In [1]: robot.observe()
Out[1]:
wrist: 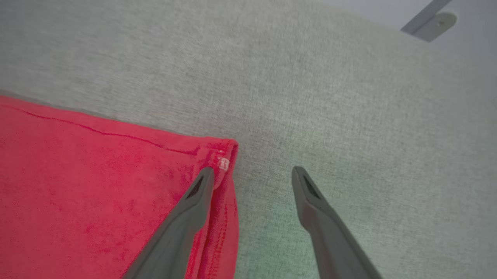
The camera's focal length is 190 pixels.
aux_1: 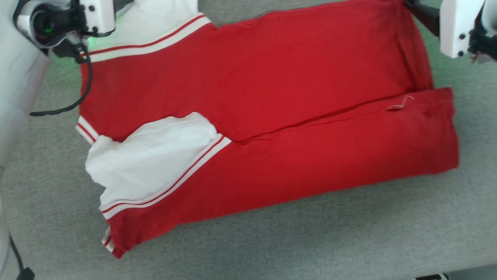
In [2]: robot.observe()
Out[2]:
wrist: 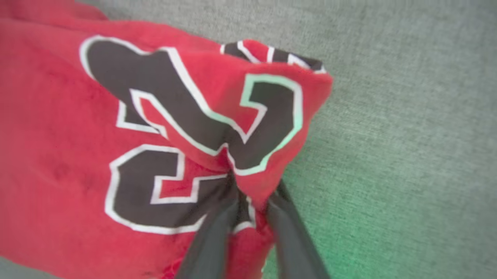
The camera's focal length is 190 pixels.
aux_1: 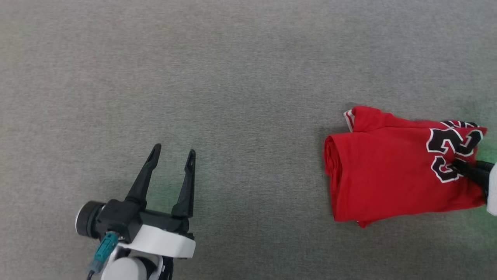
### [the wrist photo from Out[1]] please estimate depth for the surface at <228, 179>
4.7 in

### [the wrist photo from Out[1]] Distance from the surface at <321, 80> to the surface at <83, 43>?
7.1 in

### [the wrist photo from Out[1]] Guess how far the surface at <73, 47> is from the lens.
5.3 in

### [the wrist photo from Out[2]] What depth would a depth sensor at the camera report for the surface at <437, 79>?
3.2 in

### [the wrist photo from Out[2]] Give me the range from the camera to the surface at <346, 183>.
3.4 in

